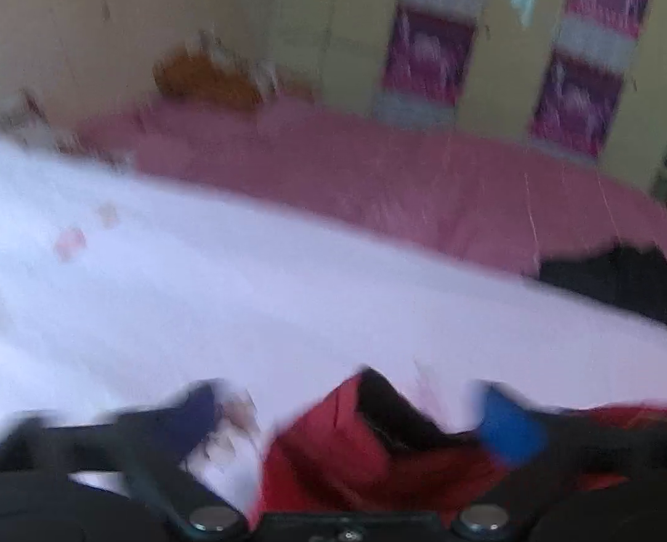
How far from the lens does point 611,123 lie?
1760 mm

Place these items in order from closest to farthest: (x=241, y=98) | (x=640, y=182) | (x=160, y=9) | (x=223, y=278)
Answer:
(x=223, y=278), (x=160, y=9), (x=241, y=98), (x=640, y=182)

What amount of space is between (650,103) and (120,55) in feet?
7.04

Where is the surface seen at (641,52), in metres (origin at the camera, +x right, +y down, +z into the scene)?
(1.367, -0.998, 1.539)

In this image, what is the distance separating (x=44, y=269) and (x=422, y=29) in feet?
6.43

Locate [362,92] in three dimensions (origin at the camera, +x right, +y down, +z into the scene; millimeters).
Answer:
(130, -840, 2035)

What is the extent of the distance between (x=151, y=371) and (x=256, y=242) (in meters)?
0.14

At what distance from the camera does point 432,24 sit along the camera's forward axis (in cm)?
178.9

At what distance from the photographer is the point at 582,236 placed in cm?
105.7

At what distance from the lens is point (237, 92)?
4.590 ft

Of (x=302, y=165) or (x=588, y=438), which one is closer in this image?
(x=588, y=438)

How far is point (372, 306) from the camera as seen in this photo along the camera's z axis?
0.31 m

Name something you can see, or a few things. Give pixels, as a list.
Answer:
- red padded jacket [362,450]

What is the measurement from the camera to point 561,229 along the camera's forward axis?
1.07m

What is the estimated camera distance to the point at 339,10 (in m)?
1.86

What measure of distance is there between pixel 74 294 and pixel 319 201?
2.603ft

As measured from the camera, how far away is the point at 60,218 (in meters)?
0.33

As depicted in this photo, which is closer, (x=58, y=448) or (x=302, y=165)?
(x=58, y=448)
